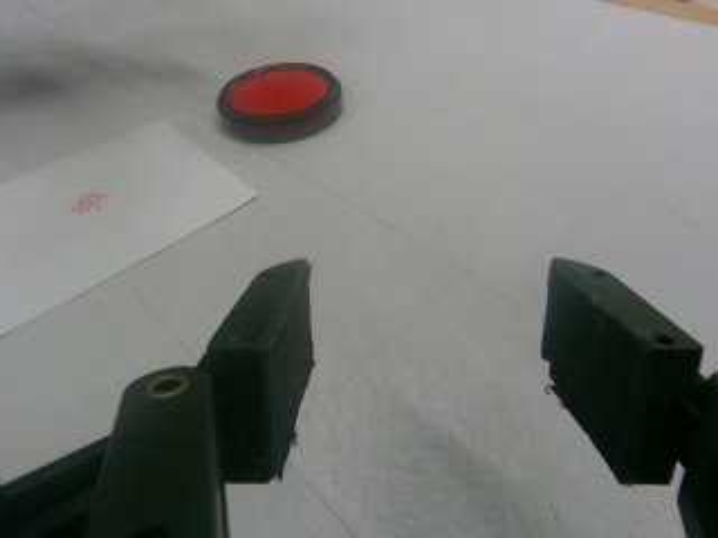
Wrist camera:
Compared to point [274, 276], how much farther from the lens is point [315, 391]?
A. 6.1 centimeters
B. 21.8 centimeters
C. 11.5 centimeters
A. 6.1 centimeters
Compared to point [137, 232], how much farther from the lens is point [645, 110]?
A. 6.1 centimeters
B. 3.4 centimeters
B. 3.4 centimeters
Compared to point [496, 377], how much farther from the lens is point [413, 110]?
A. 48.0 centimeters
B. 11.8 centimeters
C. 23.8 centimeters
B. 11.8 centimeters
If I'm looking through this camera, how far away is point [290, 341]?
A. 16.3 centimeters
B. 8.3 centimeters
B. 8.3 centimeters
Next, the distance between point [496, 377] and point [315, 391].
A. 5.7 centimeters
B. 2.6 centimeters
A. 5.7 centimeters
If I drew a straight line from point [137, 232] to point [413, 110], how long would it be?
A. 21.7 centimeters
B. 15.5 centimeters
B. 15.5 centimeters
